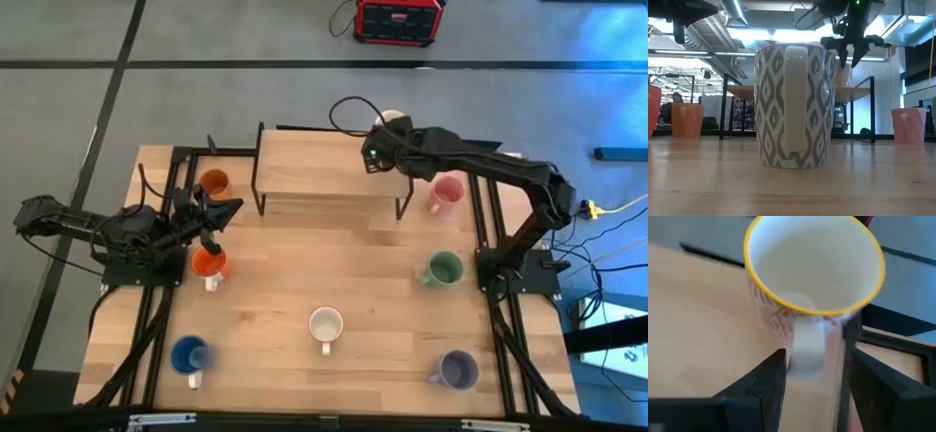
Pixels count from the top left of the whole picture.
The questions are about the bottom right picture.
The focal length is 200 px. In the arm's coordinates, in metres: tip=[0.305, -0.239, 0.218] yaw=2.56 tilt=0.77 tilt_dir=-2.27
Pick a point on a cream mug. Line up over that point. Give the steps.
Cream mug: pixel (812, 276)
Going straight down, the gripper lands at: (816, 357)
Gap right in the image: about 0.003 m
Gap up in the image: about 0.070 m
Image right, in the arm's axes = (cos(yaw), sin(yaw)) = (cos(2.56), sin(2.56)) = (-0.836, 0.549)
Image up, in the arm's axes = (-sin(yaw), cos(yaw)) = (-0.549, -0.836)
Move = gap right * image right + gap up * image up = 0.003 * (-0.836, 0.549) + 0.070 * (-0.549, -0.836) = (-0.041, -0.057) m
Goal = tip + move = (0.305, -0.239) + (-0.041, -0.057) = (0.264, -0.296) m
Length of the move = sqrt((-0.041)^2 + (-0.057)^2) = 0.070 m
Already lined up (within 0.02 m)? 0.070 >= 0.02, so no
